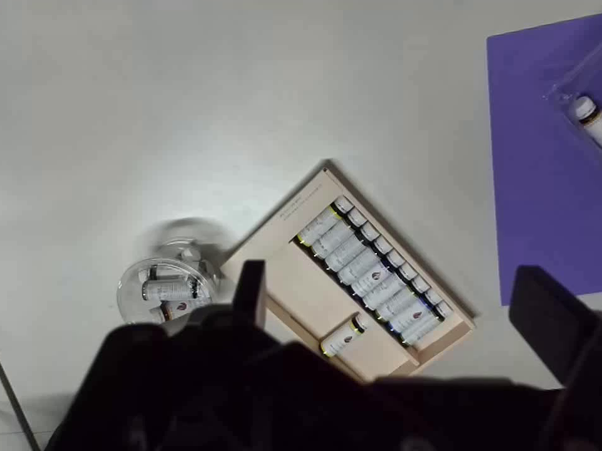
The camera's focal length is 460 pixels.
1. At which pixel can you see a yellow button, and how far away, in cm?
Yellow button not visible
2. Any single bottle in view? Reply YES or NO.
YES
